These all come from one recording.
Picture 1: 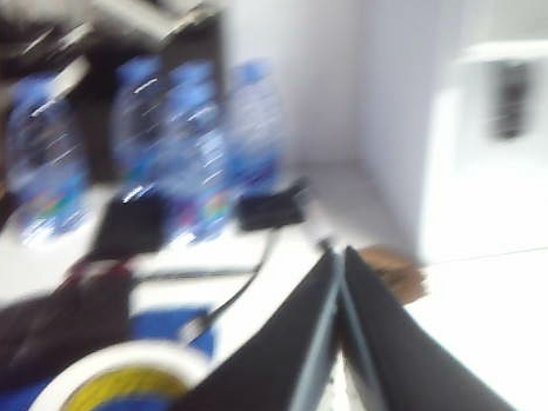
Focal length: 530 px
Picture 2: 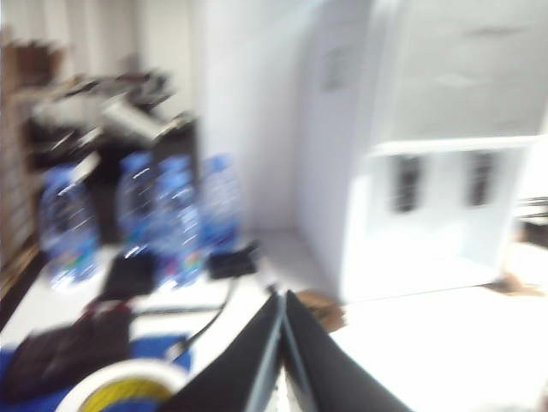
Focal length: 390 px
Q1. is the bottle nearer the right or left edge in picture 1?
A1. left

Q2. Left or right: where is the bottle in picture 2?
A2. left

